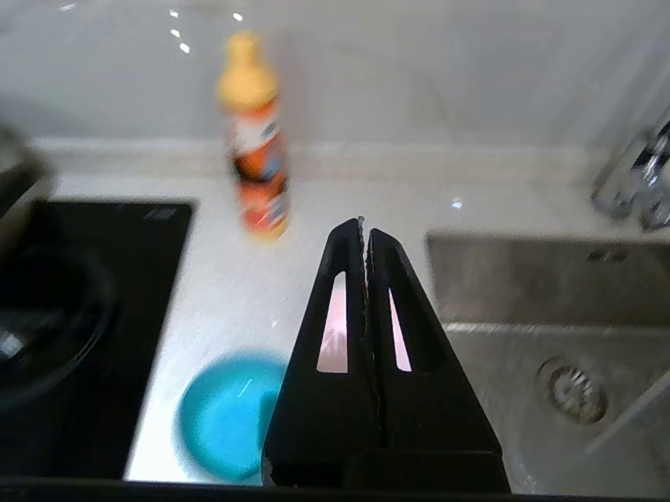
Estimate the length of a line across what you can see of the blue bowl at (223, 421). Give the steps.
Actual size ≈ 10.4 cm
Edges: (210, 473), (241, 354)
Apparent size = √((241 − 210)² + (473 − 354)²) = 123 px
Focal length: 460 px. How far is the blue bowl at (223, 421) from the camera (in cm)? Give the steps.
Depth = focal length × actual size ÷ apparent size = 460 × 10.4 ÷ 123 = 38.9 cm
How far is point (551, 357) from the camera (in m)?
0.68
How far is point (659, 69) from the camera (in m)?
0.53
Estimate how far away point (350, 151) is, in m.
0.63
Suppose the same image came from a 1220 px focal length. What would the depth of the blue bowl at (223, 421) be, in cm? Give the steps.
Depth = focal length × actual size ÷ apparent size = 1220 × 10.4 ÷ 123 = 103.2 cm
